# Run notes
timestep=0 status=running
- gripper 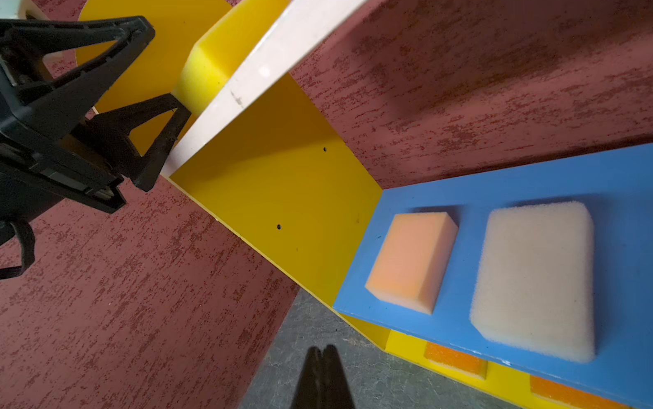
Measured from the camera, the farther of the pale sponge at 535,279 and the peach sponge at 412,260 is the peach sponge.
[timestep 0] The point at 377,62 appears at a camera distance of 44 cm.
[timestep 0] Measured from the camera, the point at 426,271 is 28 cm away.
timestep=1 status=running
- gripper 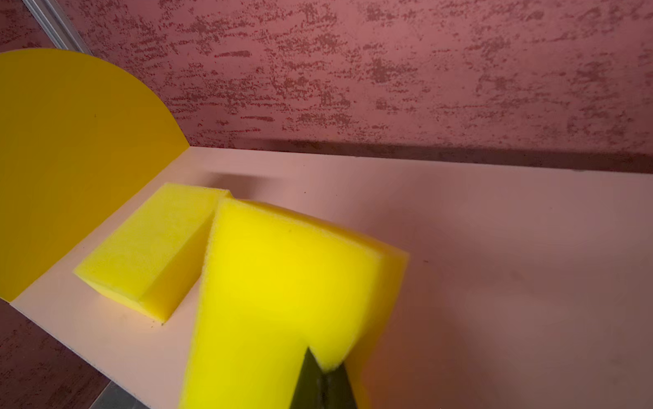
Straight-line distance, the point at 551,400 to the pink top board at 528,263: 6 cm.
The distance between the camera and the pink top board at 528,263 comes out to 15 cm.
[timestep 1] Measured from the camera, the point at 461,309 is 14 cm away.
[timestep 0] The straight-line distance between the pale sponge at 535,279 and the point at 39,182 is 33 cm.
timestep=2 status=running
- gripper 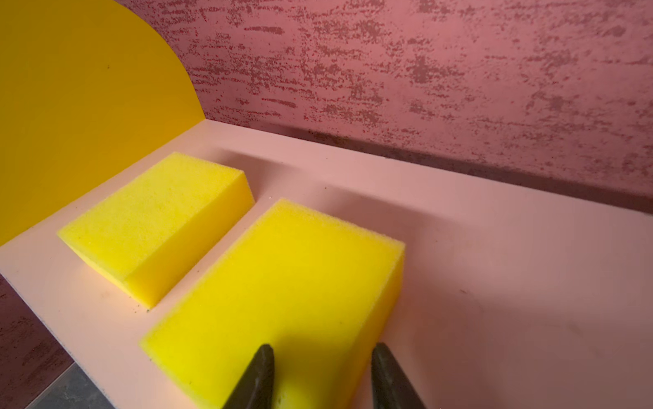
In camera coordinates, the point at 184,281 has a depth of 15 cm.
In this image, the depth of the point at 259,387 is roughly 7 cm.
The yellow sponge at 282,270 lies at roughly 12 cm from the camera.
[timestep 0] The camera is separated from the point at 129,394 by 54 cm.
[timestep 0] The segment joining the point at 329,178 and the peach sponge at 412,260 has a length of 16 cm.
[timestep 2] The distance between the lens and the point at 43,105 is 19 cm.
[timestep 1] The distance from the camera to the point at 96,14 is 43 cm.
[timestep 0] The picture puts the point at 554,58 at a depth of 33 cm.
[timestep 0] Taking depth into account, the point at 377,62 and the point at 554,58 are 22 cm apart.
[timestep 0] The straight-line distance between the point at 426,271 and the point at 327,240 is 15 cm.
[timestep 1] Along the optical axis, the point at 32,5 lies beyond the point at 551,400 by 33 cm.
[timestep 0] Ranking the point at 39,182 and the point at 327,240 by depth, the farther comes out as the point at 327,240.
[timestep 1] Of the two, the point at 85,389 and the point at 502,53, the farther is the point at 85,389.
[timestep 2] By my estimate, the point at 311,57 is 33 cm from the camera.
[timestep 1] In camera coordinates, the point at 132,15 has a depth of 40 cm.
